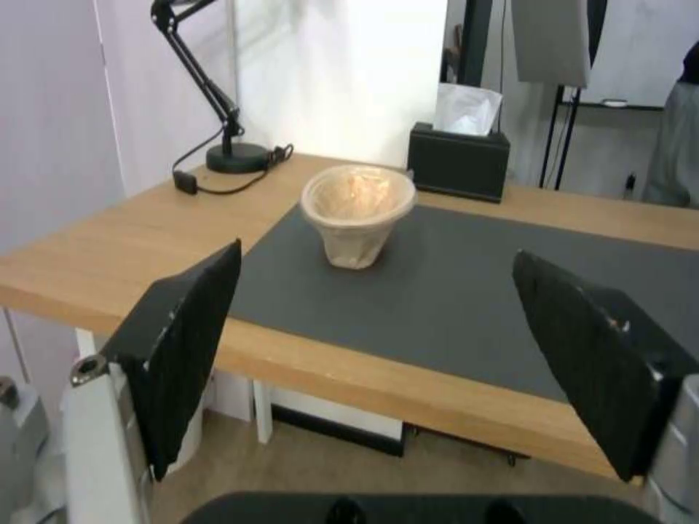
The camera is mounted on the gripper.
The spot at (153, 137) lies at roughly 40 inches from the camera.
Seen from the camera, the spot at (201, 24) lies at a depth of 35 inches.
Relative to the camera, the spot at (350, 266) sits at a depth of 18 inches.
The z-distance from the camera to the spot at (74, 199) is 37 inches.
